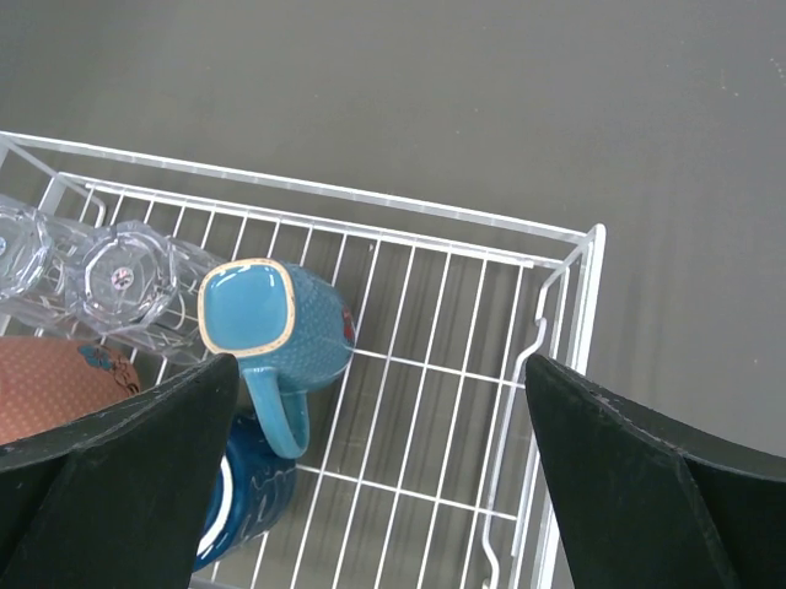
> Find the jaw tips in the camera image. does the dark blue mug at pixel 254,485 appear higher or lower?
lower
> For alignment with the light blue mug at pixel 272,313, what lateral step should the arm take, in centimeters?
5.6 left
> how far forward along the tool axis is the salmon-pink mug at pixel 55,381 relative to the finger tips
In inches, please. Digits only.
2.4
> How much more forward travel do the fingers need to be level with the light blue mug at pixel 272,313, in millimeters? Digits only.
68
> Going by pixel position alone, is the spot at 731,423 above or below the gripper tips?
below
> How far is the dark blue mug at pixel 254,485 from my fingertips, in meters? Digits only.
0.152
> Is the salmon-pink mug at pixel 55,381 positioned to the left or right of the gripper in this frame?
left
